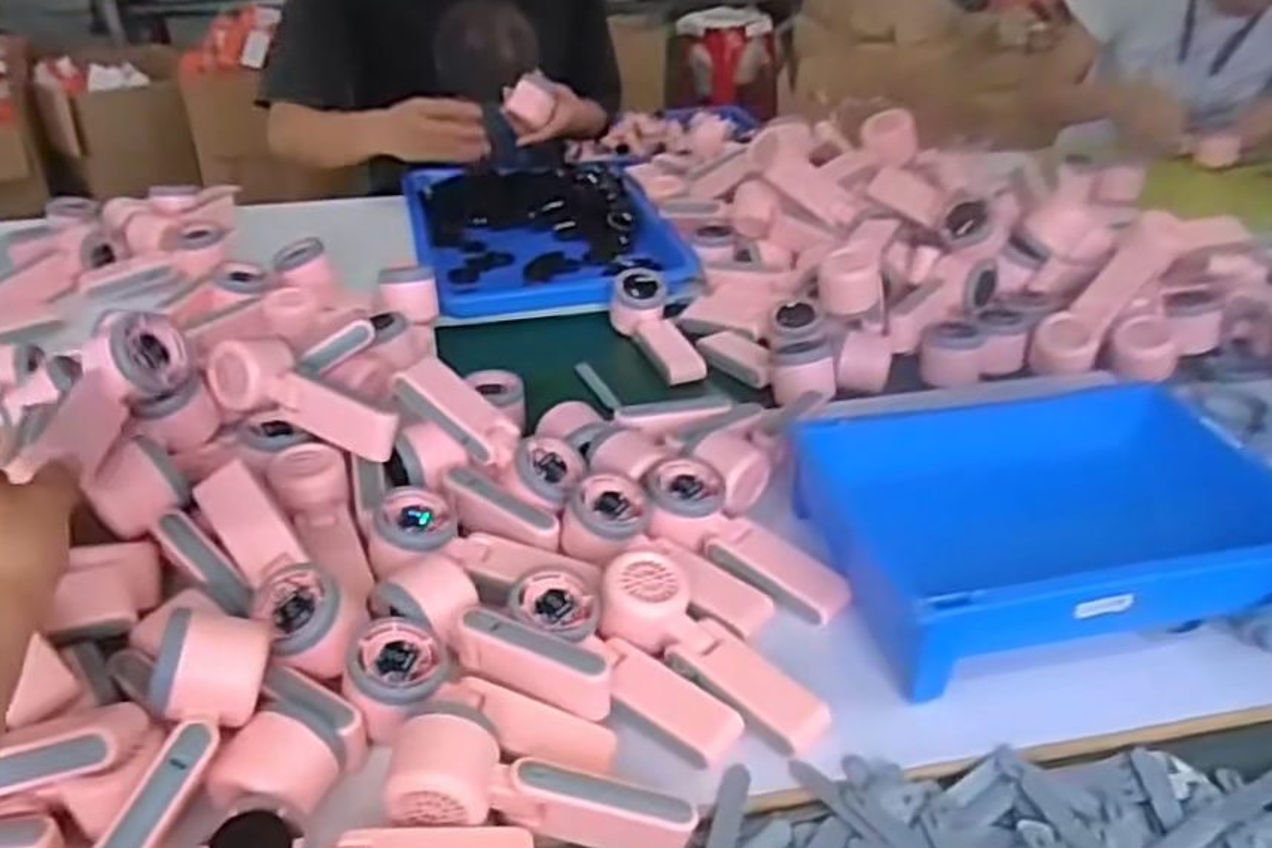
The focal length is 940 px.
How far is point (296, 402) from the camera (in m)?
0.712
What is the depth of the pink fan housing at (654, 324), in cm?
98.5
